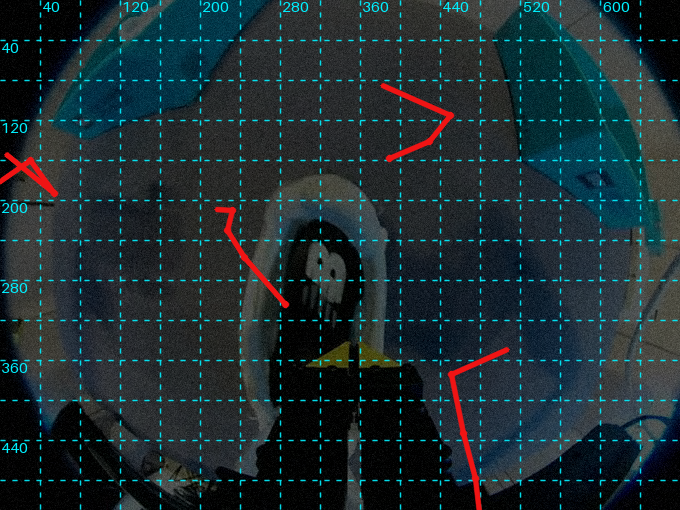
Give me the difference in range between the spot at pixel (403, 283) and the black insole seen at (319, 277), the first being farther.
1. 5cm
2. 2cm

1. 5cm

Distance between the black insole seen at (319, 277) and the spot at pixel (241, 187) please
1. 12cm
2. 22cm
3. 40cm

1. 12cm

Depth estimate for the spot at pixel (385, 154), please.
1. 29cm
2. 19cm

2. 19cm

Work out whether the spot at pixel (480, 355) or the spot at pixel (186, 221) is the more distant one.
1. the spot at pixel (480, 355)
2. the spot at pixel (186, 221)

1. the spot at pixel (480, 355)

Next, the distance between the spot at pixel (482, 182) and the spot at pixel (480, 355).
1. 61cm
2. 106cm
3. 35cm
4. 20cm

4. 20cm

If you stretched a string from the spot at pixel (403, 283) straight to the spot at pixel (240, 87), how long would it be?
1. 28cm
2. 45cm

1. 28cm

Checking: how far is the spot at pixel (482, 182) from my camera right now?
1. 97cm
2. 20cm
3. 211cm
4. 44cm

2. 20cm

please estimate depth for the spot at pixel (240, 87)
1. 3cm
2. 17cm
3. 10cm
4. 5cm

2. 17cm

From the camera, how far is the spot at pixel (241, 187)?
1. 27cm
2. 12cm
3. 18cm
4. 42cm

3. 18cm

